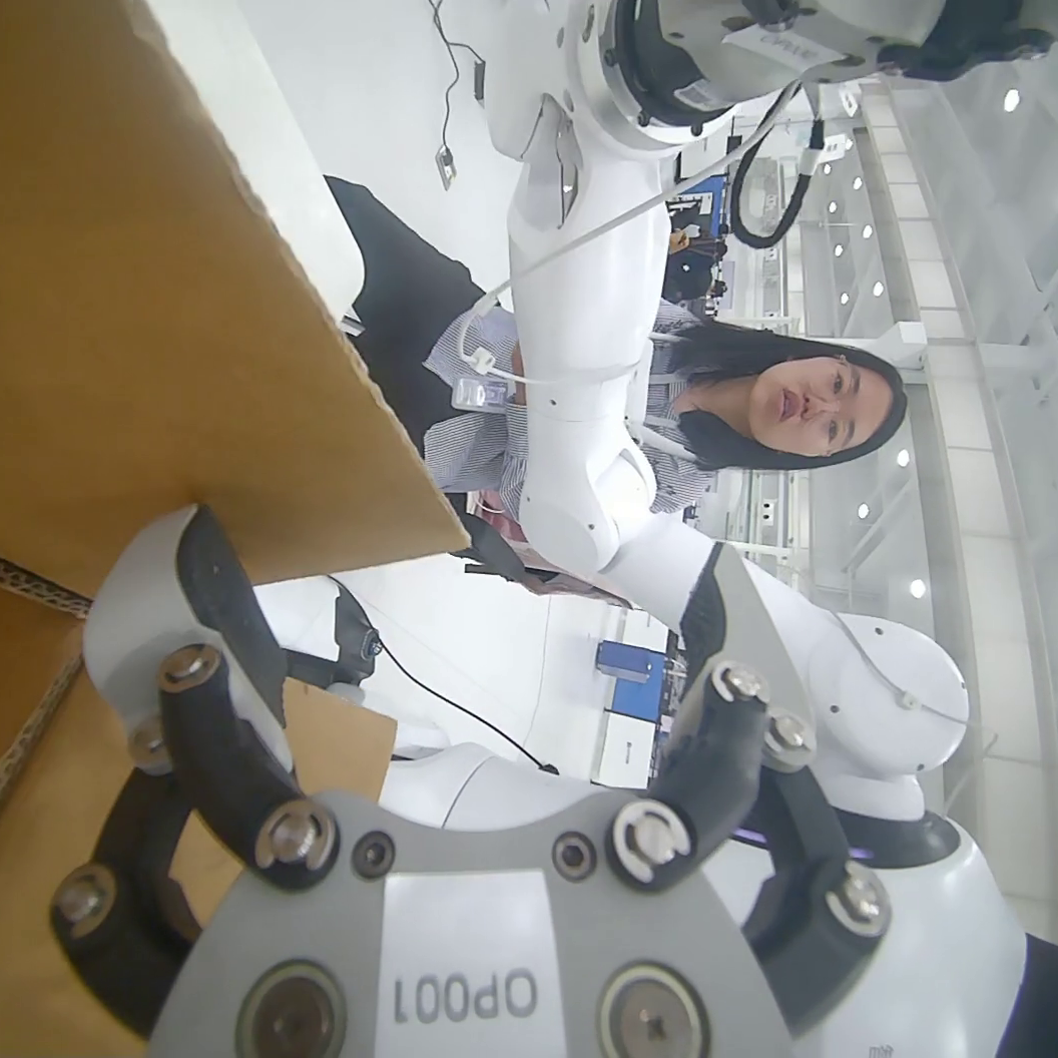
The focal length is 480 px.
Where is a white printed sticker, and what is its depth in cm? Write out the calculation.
Position in the image: (466, 946)
Edges: (381, 963), (557, 963)
Size in pixels = 557 - 381 = 176 px
True size ≈ 1.9 cm
Distance = focal length * true size / size in pixels = 480 * 1.9 / 176 = 5.2 cm
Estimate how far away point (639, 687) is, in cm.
370.6
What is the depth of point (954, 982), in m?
0.260
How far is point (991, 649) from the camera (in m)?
3.635
